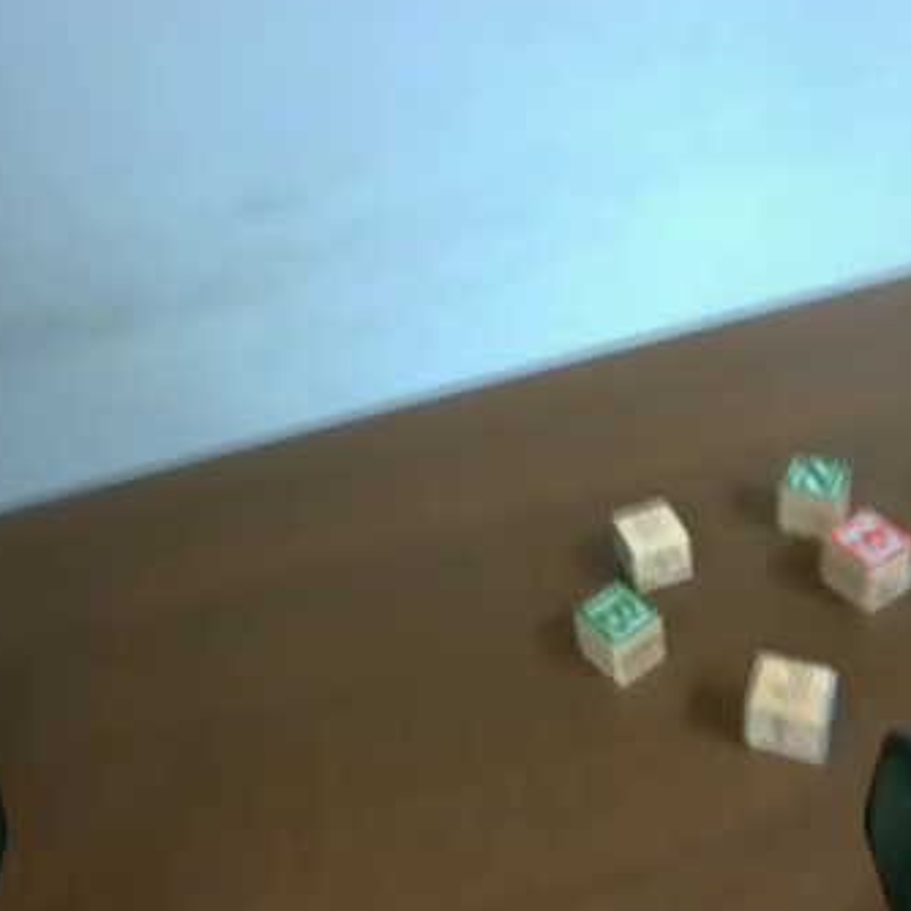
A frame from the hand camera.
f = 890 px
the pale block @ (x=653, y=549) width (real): 38 millimetres
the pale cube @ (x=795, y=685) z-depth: 375 millimetres
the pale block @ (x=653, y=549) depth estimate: 454 millimetres
